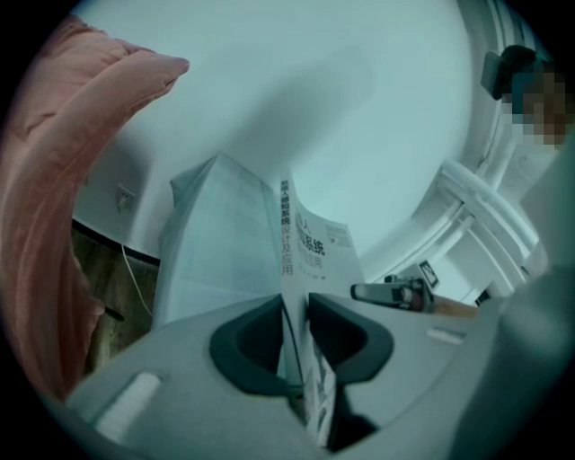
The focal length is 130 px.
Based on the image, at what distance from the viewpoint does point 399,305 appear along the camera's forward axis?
0.16m

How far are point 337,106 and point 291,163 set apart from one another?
0.28m

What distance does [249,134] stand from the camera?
0.37 m

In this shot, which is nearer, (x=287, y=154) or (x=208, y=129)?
(x=208, y=129)

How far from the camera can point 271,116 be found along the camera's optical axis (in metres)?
0.36

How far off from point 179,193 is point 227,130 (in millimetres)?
294

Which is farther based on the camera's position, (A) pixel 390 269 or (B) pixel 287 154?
(A) pixel 390 269

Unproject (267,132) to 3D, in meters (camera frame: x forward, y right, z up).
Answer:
(0.392, -0.077, 0.324)

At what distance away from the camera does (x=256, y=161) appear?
1.450 ft

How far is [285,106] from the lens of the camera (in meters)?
0.35

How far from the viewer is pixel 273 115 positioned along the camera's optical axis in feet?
1.19

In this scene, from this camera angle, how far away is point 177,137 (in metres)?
0.28

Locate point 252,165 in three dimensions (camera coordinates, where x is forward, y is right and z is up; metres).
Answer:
(0.447, -0.134, 0.228)

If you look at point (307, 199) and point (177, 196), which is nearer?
point (177, 196)

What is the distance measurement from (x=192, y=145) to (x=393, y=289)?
589 millimetres

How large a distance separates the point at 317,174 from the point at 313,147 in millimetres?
124

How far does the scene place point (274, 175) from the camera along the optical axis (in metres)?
0.51
